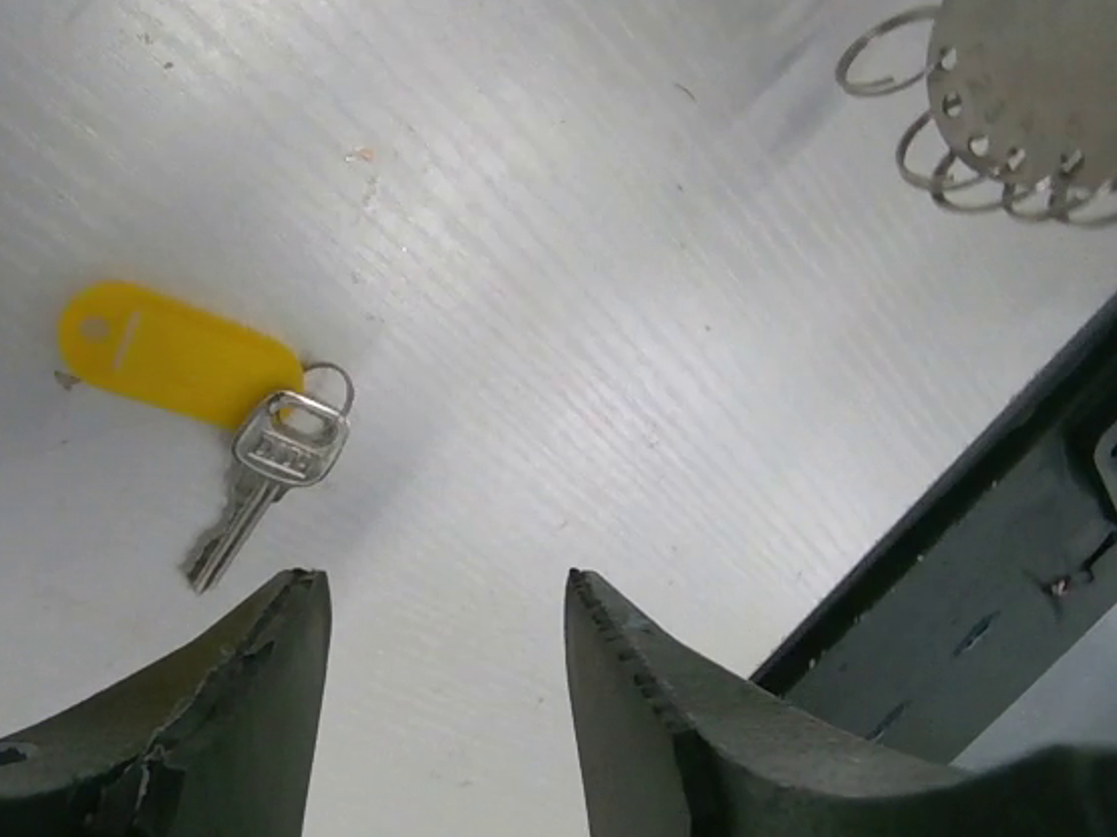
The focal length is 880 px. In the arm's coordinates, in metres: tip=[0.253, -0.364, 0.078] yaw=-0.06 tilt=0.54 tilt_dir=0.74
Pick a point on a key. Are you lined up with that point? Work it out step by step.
Key: at (288, 441)
Spot straight below the gripper: (345, 448)
Offset right in the image ~ -0.012 m
Offset up in the image ~ 0.004 m
Image right, in the arm's axes = (cos(yaw), sin(yaw)) = (cos(-0.06), sin(-0.06)) = (0.998, -0.060)
Image up, in the arm's axes = (-sin(yaw), cos(yaw)) = (0.060, 0.998)
Move = offset right * image right + offset up * image up = -0.012 * (0.998, -0.060) + 0.004 * (0.060, 0.998) = (-0.012, 0.005) m
Target = tip + move = (0.253, -0.364) + (-0.012, 0.005) = (0.241, -0.359) m
Distance to move = sqrt((-0.012)**2 + 0.005**2) = 0.013 m
Lined up (within 0.02 m)? 0.013 < 0.02, so yes
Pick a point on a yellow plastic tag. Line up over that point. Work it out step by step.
Yellow plastic tag: at (153, 351)
Spot straight below the gripper: (345, 448)
Offset right in the image ~ -0.037 m
Offset up in the image ~ 0.029 m
Image right, in the arm's axes = (cos(yaw), sin(yaw)) = (cos(-0.06), sin(-0.06)) = (0.998, -0.060)
Image up, in the arm's axes = (-sin(yaw), cos(yaw)) = (0.060, 0.998)
Move = offset right * image right + offset up * image up = -0.037 * (0.998, -0.060) + 0.029 * (0.060, 0.998) = (-0.035, 0.031) m
Target = tip + move = (0.253, -0.364) + (-0.035, 0.031) = (0.218, -0.333) m
Distance to move = sqrt((-0.035)**2 + 0.031**2) = 0.047 m
Lined up to begin with (within 0.02 m)? 0.047 >= 0.02, so no
